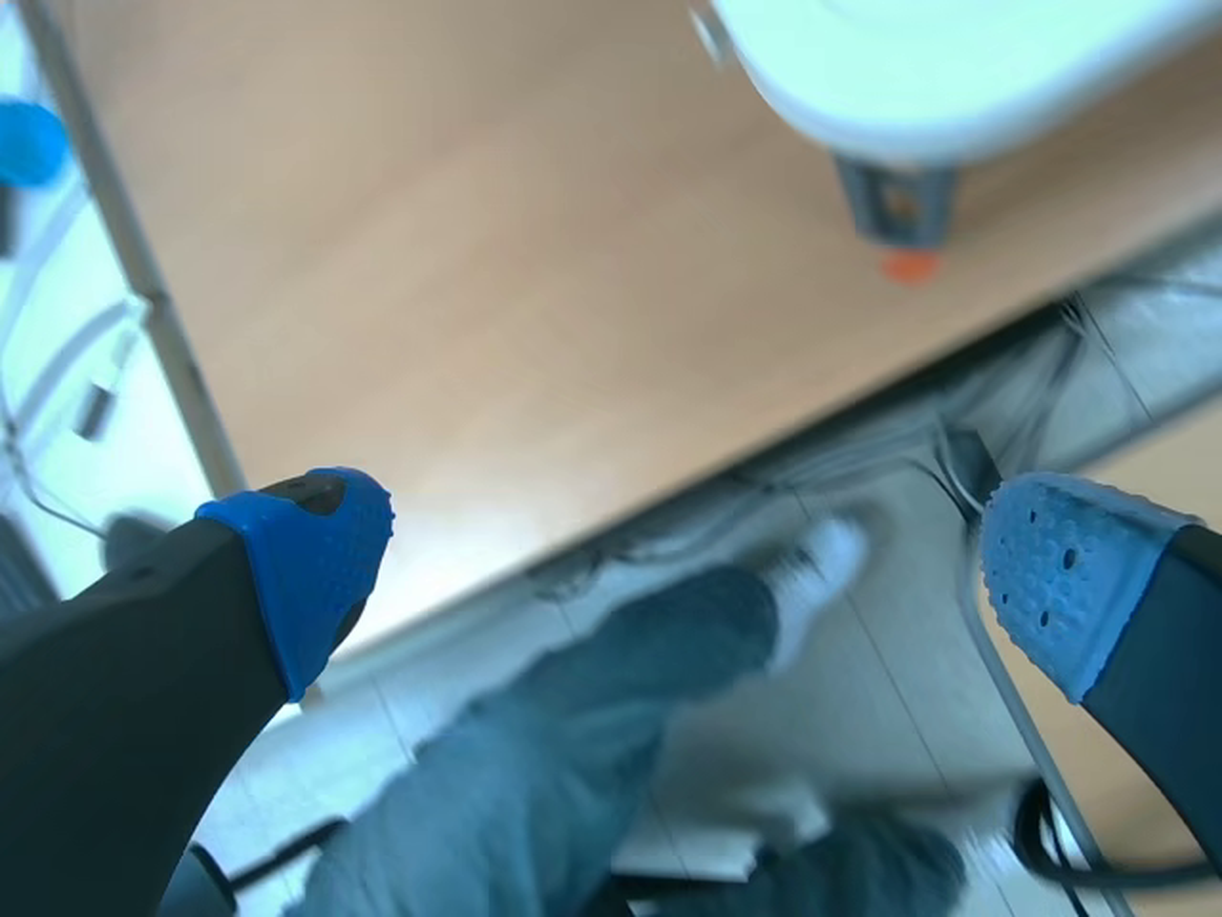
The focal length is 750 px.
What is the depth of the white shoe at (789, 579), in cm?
104.8
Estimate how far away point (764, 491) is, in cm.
117.8
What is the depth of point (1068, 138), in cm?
37.4
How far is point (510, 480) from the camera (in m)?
0.50
